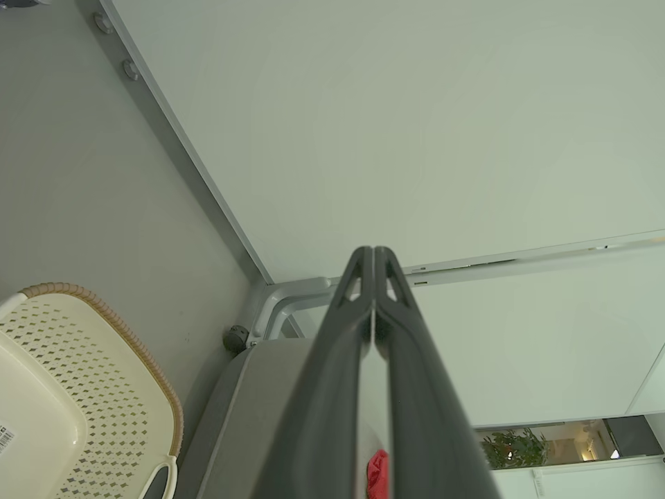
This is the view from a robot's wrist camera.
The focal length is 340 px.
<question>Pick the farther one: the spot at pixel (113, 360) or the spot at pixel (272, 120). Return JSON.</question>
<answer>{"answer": "spot at pixel (272, 120)"}</answer>
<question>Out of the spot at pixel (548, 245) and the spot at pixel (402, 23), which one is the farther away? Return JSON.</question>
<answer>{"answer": "spot at pixel (548, 245)"}</answer>
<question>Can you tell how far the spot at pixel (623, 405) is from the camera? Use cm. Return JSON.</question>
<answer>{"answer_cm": 116.6}</answer>
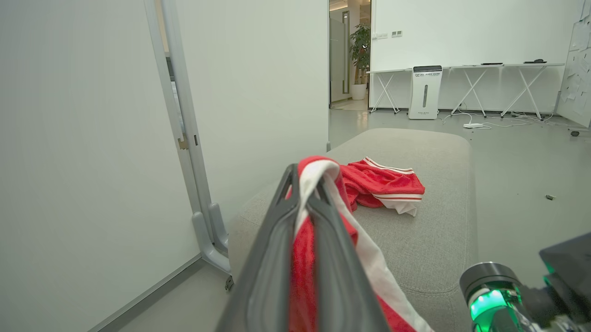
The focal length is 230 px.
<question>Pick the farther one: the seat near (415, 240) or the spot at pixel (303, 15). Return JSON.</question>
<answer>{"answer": "spot at pixel (303, 15)"}</answer>
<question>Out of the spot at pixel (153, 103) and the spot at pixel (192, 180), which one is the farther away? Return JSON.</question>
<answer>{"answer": "spot at pixel (192, 180)"}</answer>
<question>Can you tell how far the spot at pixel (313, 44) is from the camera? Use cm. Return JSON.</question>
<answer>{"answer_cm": 122.9}</answer>
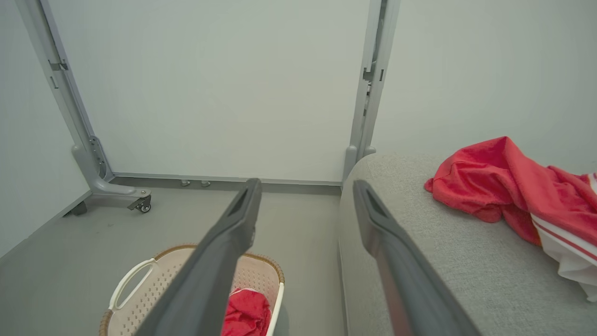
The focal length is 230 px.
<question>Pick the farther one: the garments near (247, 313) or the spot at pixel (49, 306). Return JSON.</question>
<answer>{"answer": "spot at pixel (49, 306)"}</answer>
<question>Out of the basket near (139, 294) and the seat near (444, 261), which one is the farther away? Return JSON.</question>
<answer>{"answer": "basket"}</answer>
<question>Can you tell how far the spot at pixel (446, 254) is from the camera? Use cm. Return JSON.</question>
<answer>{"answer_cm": 27.8}</answer>
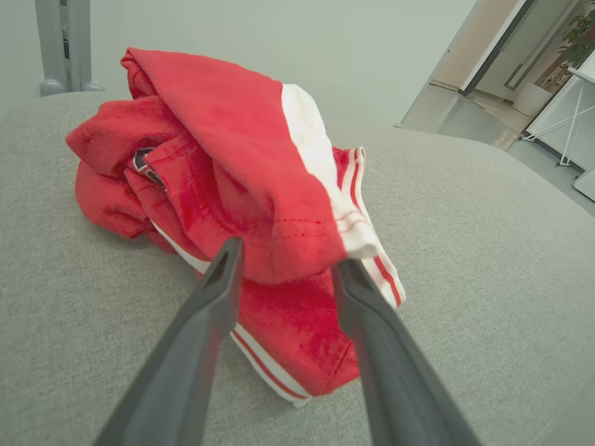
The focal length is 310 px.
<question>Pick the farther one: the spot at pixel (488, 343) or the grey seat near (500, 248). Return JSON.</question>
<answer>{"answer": "grey seat near (500, 248)"}</answer>
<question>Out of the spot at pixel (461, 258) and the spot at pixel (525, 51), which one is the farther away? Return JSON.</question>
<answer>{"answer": "spot at pixel (525, 51)"}</answer>
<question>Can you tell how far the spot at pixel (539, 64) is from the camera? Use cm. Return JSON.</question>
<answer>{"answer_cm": 364.7}</answer>
